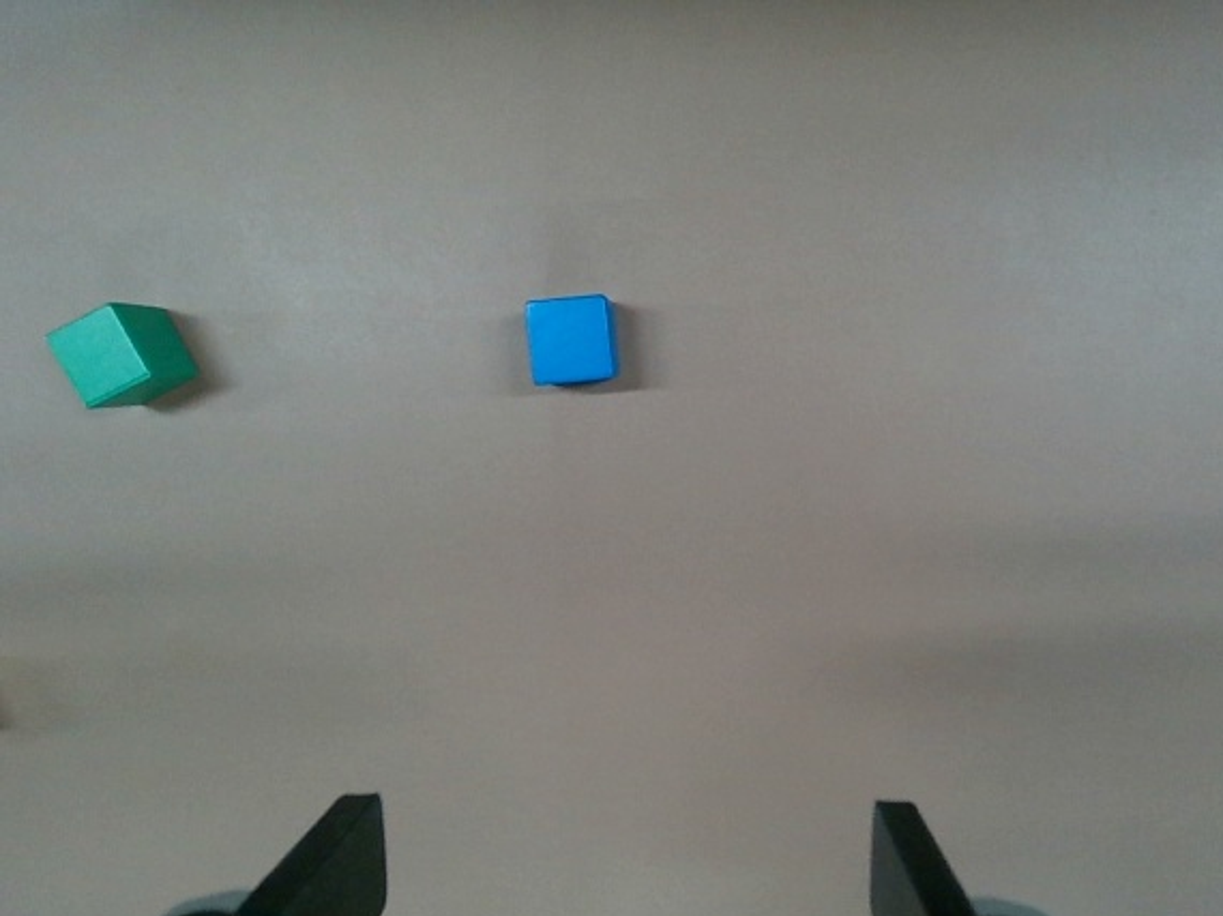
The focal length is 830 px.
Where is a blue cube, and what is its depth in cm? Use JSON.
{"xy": [571, 340], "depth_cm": 49.0}
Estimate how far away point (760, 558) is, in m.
0.568
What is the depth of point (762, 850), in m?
0.607
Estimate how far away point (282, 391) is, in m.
0.554
